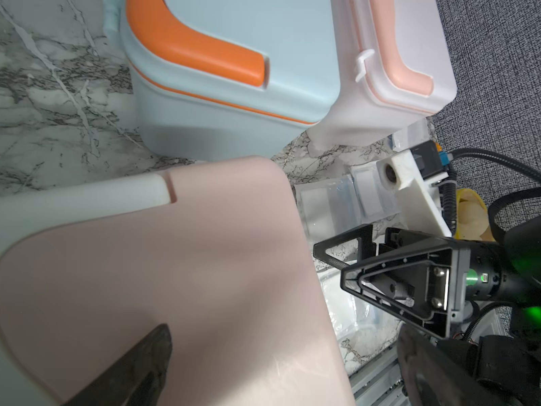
### Closer to the TCP: the lid near column 248, row 54 or the white latch near column 360, row 69?
lid

